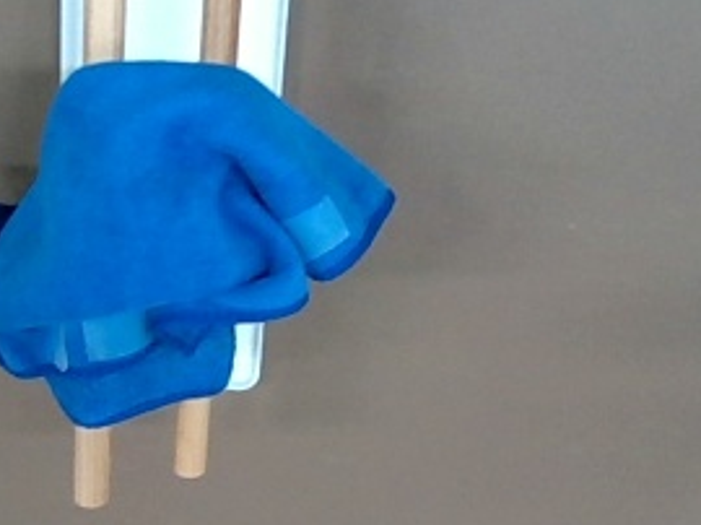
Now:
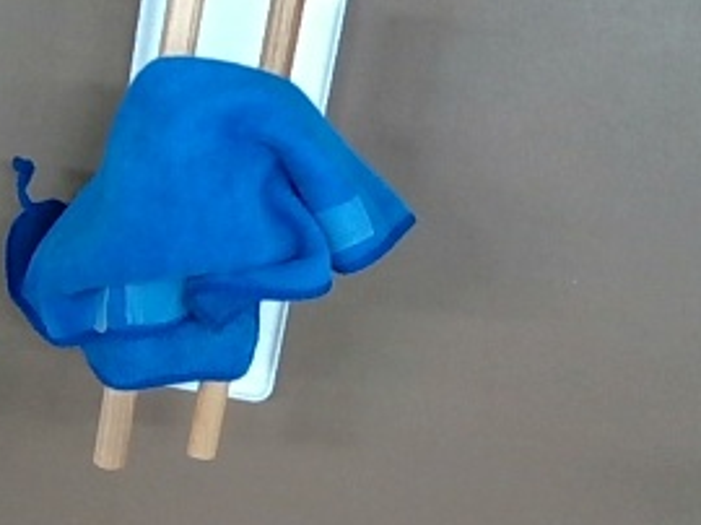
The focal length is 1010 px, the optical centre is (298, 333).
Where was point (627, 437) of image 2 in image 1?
[638, 381]
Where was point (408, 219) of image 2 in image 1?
[387, 200]
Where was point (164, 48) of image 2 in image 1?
[89, 49]
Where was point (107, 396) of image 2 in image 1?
[79, 433]
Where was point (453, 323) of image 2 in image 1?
[444, 284]
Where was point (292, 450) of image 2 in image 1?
[287, 433]
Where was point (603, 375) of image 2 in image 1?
[609, 320]
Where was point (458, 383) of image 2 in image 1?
[455, 345]
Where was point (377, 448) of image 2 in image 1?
[376, 420]
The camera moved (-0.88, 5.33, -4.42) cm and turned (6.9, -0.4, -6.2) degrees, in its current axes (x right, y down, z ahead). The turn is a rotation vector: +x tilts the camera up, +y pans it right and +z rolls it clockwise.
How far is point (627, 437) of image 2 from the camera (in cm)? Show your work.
Same point in image 1: (638, 381)
Lens distortion: small
With the camera's turn undone = (638, 381) rotated by (-6.9, 0.4, 6.2) degrees = (637, 542)
Disparity in y = 542 - 437 = 105 px
Pixels from centre = 542 - 333 = 209 px
Depth = (focal length × move down - pixels from centre × move ahead) / disparity = (1010 × 5.33 - 209 × (-4.42)) / 105 = (5383.3 - (-923.78)) / 105 = 6307.08 / 105 = 60.1 cm
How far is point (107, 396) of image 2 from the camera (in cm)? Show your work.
Same point in image 1: (79, 433)
Lens distortion: small
With the camera's turn undone = (79, 433) rotated by (-6.9, 0.4, 6.2) degrees = (66, 533)
Disparity in y = 533 - 396 = 137 px
Pixels from centre = 533 - 333 = 200 px
Depth = (focal length × move down - pixels from centre × move ahead) / disparity = (1010 × 5.33 - 200 × (-4.42)) / 137 = (5383.3 - (-884)) / 137 = 6267.3 / 137 = 45.7 cm
